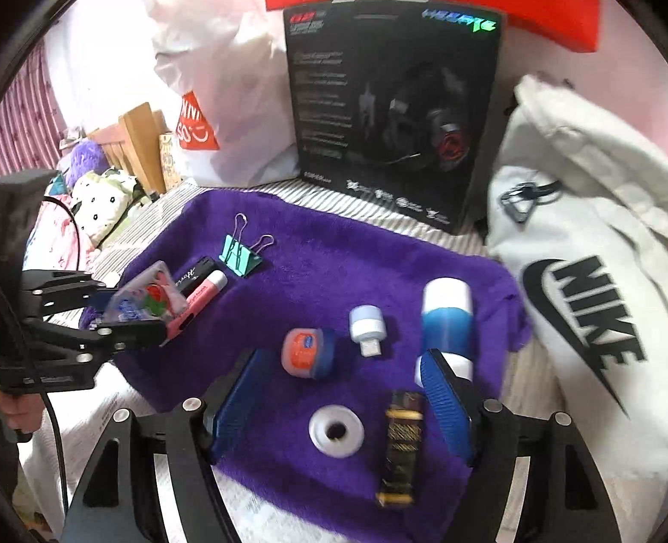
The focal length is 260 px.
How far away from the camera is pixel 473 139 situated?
0.597 ft

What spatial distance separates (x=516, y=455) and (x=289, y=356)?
0.471 ft

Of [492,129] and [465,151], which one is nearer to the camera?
[492,129]

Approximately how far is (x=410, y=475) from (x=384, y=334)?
97 millimetres

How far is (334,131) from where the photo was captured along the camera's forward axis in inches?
10.12

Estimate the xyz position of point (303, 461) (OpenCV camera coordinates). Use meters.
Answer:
(-0.020, 0.119, 0.134)

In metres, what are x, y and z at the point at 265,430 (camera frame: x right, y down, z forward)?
(-0.047, 0.105, 0.148)

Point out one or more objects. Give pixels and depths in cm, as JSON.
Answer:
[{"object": "blue-white tube", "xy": [446, 322], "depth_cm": 15.7}, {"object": "small white bottle", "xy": [337, 429], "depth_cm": 12.4}, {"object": "white USB plug", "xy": [367, 328], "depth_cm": 17.1}, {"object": "orange jar", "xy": [307, 352], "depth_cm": 16.4}, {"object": "black-gold tube", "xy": [399, 446], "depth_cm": 12.9}]

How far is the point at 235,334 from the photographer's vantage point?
196mm

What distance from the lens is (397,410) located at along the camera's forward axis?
144 millimetres

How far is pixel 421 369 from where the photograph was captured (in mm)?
110

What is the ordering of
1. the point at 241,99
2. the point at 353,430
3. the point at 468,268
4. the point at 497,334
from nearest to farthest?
1. the point at 353,430
2. the point at 497,334
3. the point at 468,268
4. the point at 241,99

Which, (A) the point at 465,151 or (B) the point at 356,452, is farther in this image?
(A) the point at 465,151

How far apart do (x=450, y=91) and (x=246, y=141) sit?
228 millimetres

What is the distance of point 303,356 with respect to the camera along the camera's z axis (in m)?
0.163

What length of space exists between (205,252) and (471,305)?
0.842 ft

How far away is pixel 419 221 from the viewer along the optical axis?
11.04 inches

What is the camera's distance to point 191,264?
25.1cm
